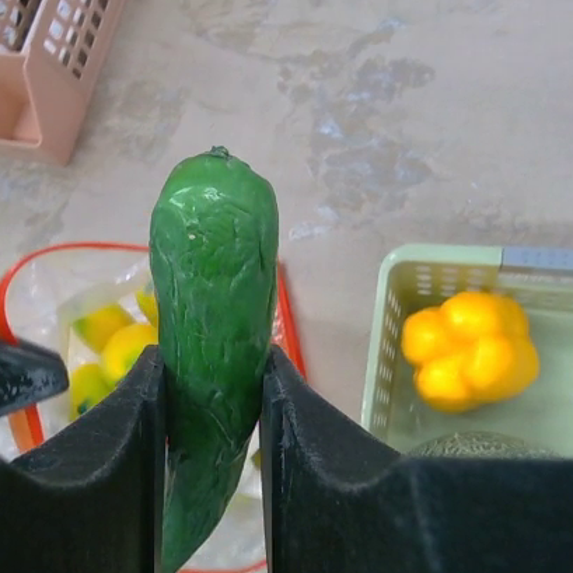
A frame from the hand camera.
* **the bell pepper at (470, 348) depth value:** 0.296 m
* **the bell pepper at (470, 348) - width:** 0.070 m
